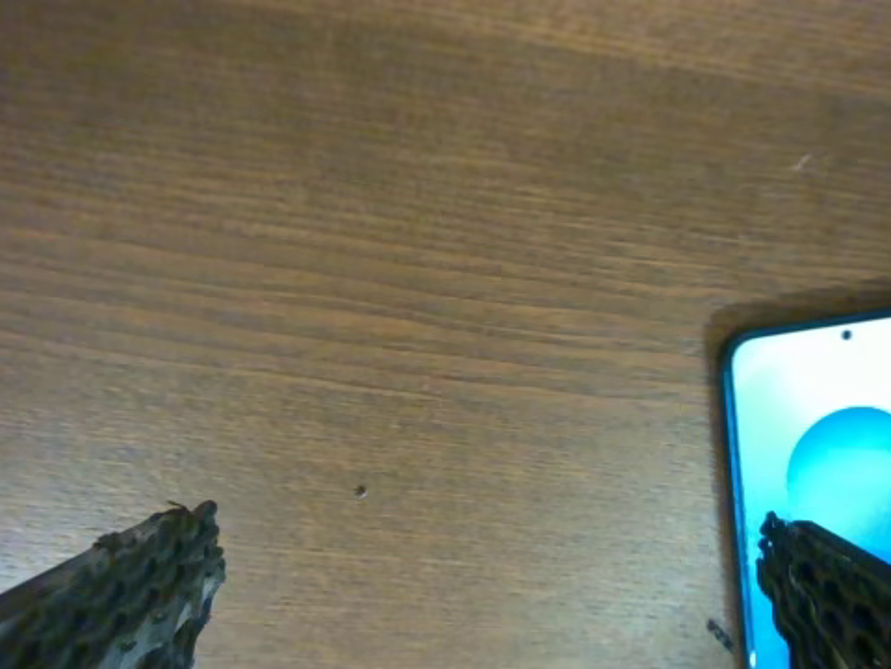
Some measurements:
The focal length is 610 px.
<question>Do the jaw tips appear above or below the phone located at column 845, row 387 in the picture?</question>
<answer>below</answer>
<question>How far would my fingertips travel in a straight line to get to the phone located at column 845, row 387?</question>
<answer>13.9 cm</answer>
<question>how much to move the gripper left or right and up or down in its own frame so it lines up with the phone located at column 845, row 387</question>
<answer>right: 10.6 cm, down: 2.3 cm</answer>
